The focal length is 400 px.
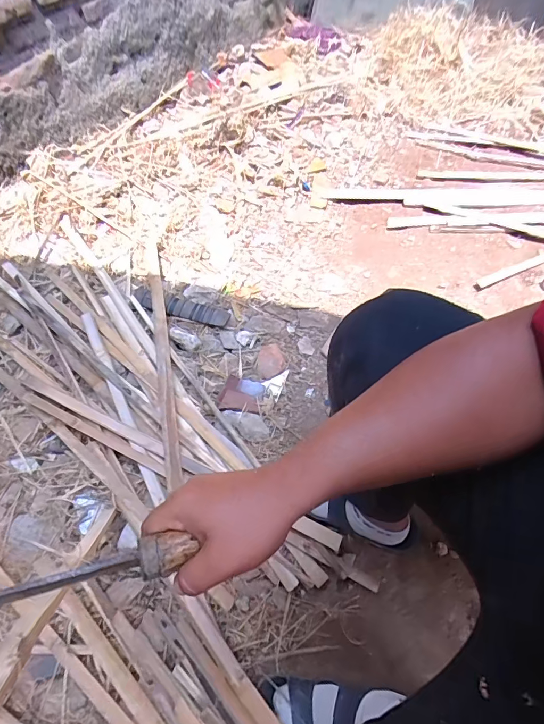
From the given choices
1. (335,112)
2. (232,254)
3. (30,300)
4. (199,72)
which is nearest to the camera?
(30,300)

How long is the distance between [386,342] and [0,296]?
0.98m

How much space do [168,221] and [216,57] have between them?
1083 millimetres

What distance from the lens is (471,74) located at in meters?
1.68

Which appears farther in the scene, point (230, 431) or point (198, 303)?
point (198, 303)

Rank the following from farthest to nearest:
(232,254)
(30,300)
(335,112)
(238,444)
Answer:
(335,112)
(232,254)
(30,300)
(238,444)

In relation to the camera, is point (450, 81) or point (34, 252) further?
point (450, 81)

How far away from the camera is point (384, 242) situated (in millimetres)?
1119

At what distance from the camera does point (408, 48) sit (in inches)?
66.67

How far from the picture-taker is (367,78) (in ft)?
5.17

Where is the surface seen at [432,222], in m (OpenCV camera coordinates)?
(0.451, -0.391, 1.123)

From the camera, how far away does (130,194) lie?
119.3 cm

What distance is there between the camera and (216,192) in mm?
1175

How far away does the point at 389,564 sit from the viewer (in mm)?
679

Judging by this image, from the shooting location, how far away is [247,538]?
291 millimetres

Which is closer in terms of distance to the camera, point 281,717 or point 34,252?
point 281,717

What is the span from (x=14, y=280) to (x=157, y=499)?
2.115 feet

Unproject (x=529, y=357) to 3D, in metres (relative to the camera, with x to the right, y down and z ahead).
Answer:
(0.184, -0.003, 0.286)

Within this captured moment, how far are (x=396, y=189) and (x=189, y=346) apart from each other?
83.6cm

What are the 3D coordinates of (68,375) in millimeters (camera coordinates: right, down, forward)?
(-429, 28, 844)

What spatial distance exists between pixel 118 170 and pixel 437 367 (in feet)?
4.16

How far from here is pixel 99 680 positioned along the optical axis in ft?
1.90

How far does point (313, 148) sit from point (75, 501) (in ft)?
4.04
